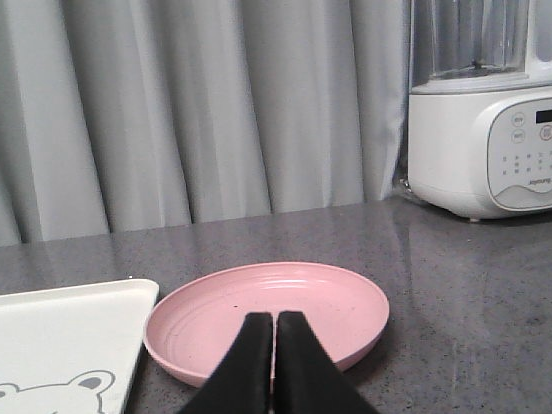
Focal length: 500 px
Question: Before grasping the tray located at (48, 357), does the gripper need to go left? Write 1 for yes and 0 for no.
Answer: 1

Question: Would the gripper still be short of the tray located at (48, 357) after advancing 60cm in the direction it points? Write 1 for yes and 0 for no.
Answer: 0

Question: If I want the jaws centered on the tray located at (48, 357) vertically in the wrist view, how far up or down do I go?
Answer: Approximately 18.0cm down.

